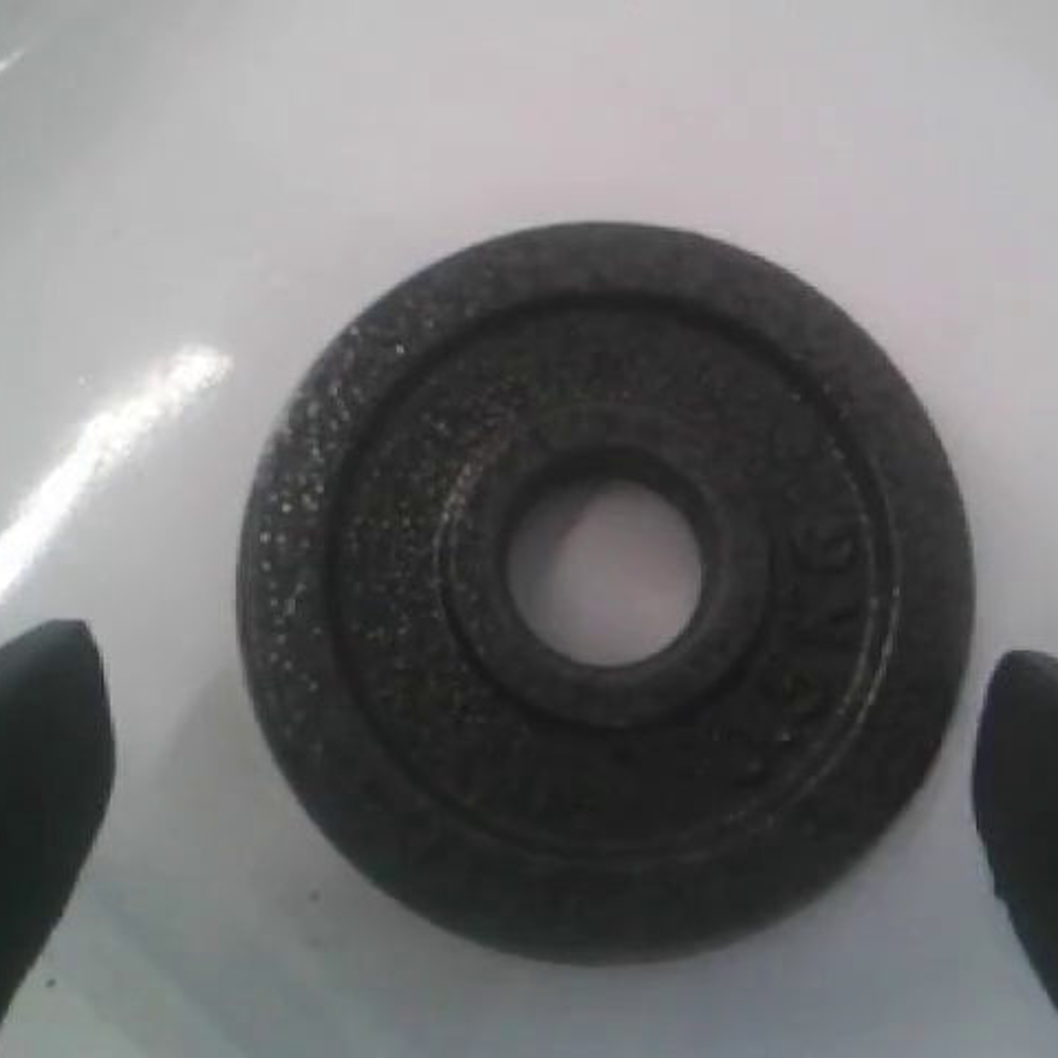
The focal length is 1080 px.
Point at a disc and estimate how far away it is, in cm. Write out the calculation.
Pixel: (558, 805)
Endpoints: (605, 225), (605, 959)
Size in pixels = 959 - 225 = 734 px
True size ≈ 9.4 cm
Depth = focal length * true size / size in pixels = 1080 * 9.4 / 734 = 13.8 cm
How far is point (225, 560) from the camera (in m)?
0.149
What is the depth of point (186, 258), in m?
0.163
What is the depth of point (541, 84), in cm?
17.5
